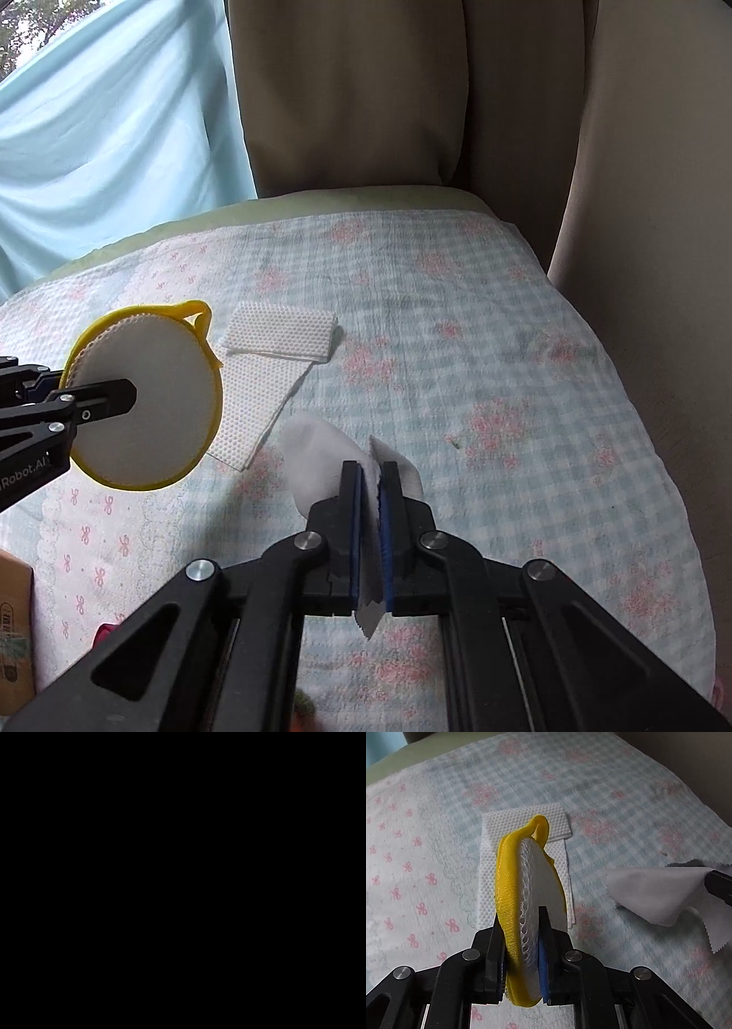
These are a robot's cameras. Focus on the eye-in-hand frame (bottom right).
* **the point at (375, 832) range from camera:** 25 centimetres
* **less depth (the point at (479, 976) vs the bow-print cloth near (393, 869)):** the point at (479, 976)
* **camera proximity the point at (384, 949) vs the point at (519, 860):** the point at (519, 860)
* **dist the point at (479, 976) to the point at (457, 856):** 20 centimetres
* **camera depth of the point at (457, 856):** 25 centimetres
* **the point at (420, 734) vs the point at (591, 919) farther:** the point at (420, 734)
